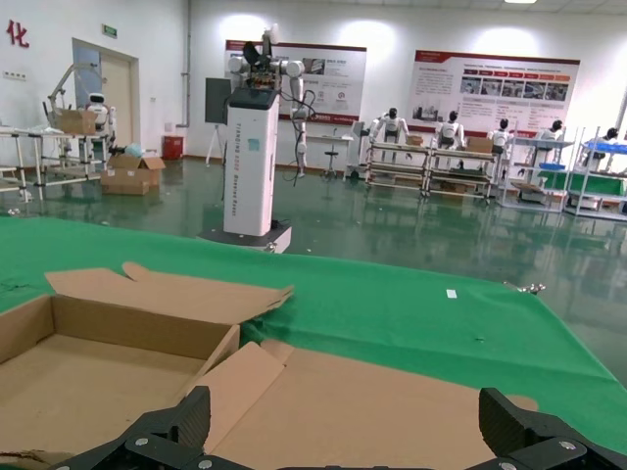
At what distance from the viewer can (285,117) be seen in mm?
6373

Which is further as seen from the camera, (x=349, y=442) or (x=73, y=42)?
(x=73, y=42)

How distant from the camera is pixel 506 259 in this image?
354.0 centimetres

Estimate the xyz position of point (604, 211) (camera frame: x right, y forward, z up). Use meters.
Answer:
(4.393, 5.762, 0.385)

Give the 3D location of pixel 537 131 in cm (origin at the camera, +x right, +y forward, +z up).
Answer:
(377.9, 648.3, 180.2)

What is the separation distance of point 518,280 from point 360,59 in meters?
5.060

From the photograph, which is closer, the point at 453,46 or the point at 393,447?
the point at 393,447

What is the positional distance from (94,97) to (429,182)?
5.293m

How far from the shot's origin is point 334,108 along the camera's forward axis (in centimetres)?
694.2

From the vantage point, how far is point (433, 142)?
21.386 feet

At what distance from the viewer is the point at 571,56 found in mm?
6160

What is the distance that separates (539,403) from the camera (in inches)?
16.77

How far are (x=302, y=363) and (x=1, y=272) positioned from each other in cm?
54.0

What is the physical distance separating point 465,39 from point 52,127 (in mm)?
6334

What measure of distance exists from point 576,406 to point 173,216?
407.0 centimetres

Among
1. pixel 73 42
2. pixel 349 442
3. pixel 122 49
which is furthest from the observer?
pixel 122 49

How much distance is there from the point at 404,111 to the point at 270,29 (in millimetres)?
4539

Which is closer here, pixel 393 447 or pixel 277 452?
pixel 277 452

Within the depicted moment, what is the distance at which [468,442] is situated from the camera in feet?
1.158

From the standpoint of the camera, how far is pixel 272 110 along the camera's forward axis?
8.265ft

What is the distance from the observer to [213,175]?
6.498 meters

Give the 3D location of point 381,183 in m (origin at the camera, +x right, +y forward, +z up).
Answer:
(1.157, 6.748, 0.943)

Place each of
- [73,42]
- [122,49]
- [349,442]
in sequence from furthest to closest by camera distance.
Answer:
1. [122,49]
2. [73,42]
3. [349,442]
